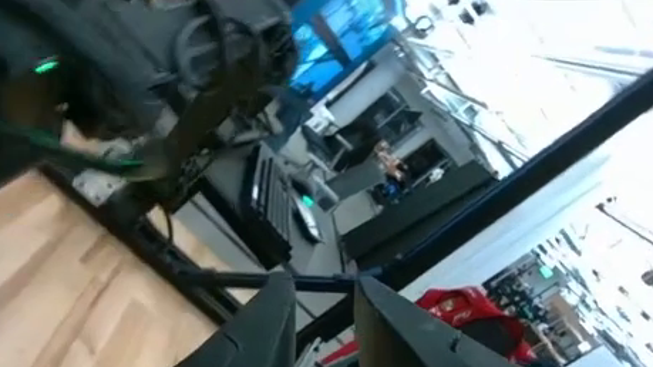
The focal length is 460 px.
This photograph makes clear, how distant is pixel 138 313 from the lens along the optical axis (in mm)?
611

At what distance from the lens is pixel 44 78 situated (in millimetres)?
186

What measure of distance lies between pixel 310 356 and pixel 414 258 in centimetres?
24.0

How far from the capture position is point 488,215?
69.9 cm

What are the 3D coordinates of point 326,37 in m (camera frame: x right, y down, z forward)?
(-0.004, -0.353, 1.151)

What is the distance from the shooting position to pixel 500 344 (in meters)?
1.546

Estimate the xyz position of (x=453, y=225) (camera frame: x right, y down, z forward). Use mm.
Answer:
(186, 64, 704)

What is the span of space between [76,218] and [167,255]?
0.156 m

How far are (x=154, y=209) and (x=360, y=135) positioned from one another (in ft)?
14.031

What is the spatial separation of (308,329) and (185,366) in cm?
74.1

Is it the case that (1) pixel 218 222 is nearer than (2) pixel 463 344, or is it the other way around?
(2) pixel 463 344

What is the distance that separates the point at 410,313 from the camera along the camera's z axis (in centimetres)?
8.4

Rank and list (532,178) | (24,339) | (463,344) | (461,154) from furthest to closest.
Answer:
(461,154) → (532,178) → (24,339) → (463,344)

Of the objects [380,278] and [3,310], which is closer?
[3,310]

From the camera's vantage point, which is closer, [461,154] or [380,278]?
[380,278]

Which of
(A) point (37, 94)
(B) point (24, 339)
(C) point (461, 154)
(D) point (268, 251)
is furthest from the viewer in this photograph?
(C) point (461, 154)

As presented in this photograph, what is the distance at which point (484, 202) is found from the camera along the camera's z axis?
2.287ft

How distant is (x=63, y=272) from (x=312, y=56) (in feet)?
2.697

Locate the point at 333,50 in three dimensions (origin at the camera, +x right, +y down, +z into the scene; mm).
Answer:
(14, -348, 1244)

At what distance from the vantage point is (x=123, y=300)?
0.603 meters

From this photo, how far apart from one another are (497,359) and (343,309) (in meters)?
0.718

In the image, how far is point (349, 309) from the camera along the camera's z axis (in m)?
0.761

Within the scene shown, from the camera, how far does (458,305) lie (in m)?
1.651
